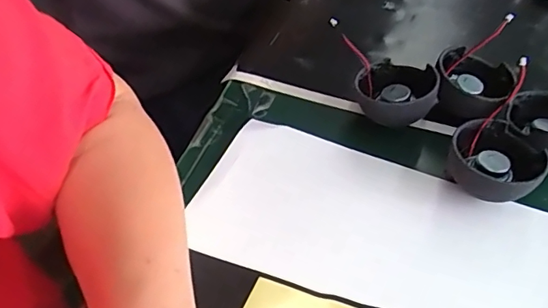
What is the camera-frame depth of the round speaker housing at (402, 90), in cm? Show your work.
Opposite edges: (354, 88), (439, 88)
Physical span across the line of sight: about 6.5 cm
Apparent span = 439 - 354 = 85 px
Focal length: about 500 px
Distance from the camera = focal length * physical span / apparent span = 500 * 6.5 / 85 = 38.2 cm
